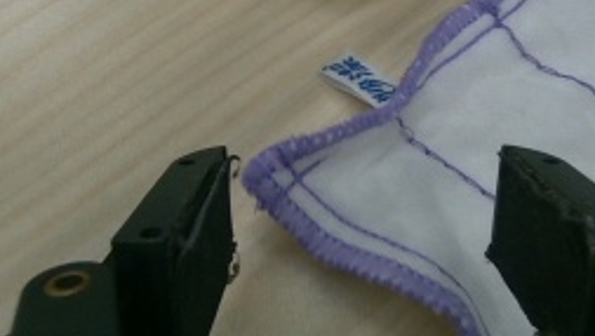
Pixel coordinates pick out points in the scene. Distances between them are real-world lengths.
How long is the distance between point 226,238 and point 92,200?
0.188 ft

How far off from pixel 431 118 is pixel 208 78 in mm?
67

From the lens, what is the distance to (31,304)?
65 millimetres

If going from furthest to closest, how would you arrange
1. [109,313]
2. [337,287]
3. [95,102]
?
[95,102] → [337,287] → [109,313]

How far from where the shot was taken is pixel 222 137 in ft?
0.474

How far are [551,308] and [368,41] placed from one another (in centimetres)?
10.0

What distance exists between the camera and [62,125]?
147 mm

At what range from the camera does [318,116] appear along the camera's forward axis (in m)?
0.146

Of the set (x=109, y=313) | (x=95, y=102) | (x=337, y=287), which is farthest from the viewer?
(x=95, y=102)

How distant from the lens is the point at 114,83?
0.500 feet

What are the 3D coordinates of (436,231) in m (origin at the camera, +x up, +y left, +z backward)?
(-0.016, -0.036, -0.132)

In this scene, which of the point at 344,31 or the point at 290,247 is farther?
the point at 344,31

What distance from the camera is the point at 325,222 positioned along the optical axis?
13.4cm

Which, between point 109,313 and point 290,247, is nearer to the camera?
point 109,313

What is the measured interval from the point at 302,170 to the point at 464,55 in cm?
6.3

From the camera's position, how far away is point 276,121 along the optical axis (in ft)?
0.480

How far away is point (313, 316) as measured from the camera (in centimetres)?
12.5

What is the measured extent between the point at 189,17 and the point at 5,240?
0.082 meters

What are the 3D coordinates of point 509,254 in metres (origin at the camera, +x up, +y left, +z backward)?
(-0.016, -0.039, -0.093)

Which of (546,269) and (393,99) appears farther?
(393,99)

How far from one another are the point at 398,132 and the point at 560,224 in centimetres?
7.1

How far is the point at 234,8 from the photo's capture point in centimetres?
16.3

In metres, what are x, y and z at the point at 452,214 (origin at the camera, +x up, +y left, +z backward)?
(-0.012, -0.041, -0.134)
